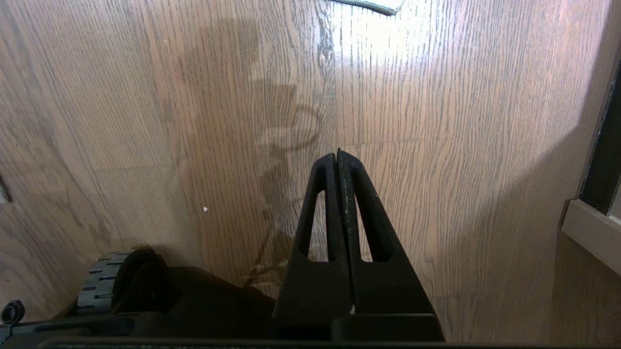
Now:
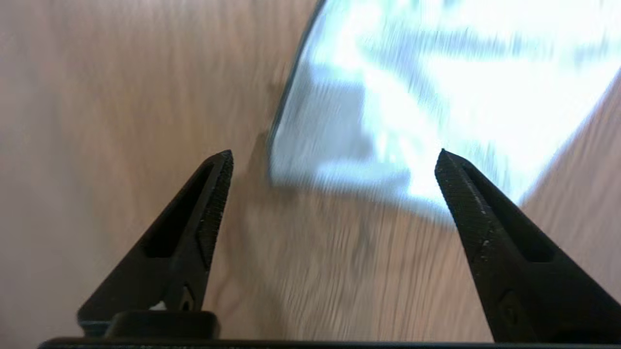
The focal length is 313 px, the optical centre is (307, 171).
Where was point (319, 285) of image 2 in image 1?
[302, 91]
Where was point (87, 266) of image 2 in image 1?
[136, 94]
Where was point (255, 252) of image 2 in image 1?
[257, 64]
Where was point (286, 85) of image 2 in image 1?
out of view
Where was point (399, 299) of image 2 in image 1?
[358, 98]
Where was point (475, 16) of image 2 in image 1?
out of view
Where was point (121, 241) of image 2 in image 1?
[162, 66]
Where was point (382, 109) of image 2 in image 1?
out of view
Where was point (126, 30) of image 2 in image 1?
out of view
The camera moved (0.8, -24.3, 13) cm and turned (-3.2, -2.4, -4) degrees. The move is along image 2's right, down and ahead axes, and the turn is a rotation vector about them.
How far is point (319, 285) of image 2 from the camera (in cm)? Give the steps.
In image 1: (302, 91)
Lens distortion: small
Without the rotation = (302, 91) rotated by (3.2, 2.4, 4) degrees = (321, 72)
Parallax in y = 72 - 285 = -213 px
Pixels from centre = 72 - 171 = -99 px
Depth = (focal length * move down - pixels from centre * move ahead) / parallax = (313 * (-24.3) - (-99) * 13) / (-213) = (-7605.9 - (-1287)) / (-213) = -6318.9 / (-213) = 29.7 cm
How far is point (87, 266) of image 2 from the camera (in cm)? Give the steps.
In image 1: (136, 94)
Lens distortion: small
Without the rotation = (136, 94) rotated by (3.2, 2.4, 4) degrees = (156, 66)
Parallax in y = 66 - 266 = -200 px
Pixels from centre = 66 - 171 = -105 px
Depth = (focal length * move down - pixels from centre * move ahead) / parallax = (313 * (-24.3) - (-105) * 13) / (-200) = (-7605.9 - (-1365)) / (-200) = -6240.9 / (-200) = 31.2 cm
